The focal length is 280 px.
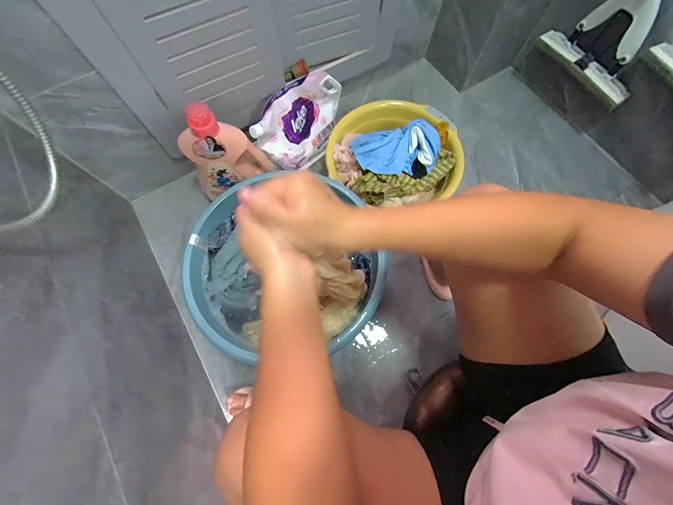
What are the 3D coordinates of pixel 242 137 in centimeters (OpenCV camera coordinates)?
(-22.9, -28.2, 69.1)

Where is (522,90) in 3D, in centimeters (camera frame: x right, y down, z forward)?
(70.1, -61.1, 106.6)

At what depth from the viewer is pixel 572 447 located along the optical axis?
22.2 cm

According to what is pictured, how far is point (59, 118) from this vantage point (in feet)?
1.993

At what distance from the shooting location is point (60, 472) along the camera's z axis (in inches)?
11.75

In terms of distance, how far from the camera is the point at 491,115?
99.7 cm

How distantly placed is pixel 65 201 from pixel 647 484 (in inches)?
34.81

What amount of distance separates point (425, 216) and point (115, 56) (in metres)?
0.695

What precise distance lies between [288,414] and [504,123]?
3.782 feet

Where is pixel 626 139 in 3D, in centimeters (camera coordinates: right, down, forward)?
(90.5, -35.3, 88.2)

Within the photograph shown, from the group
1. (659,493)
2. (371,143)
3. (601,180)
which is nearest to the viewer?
(659,493)

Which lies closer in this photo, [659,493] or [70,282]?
[659,493]

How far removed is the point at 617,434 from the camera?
0.645 ft

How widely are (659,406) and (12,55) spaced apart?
95.5 centimetres

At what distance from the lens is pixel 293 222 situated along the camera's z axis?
0.919 feet

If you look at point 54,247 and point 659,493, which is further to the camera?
point 54,247

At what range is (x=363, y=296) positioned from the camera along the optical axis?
65.7cm

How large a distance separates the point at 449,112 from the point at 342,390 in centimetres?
97.9

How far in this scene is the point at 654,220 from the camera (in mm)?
233

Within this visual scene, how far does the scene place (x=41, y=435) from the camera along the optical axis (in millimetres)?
303

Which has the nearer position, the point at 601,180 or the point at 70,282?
the point at 70,282

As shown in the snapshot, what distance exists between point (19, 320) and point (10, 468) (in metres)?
0.174

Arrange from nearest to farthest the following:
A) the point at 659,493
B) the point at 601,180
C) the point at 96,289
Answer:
the point at 659,493 < the point at 96,289 < the point at 601,180
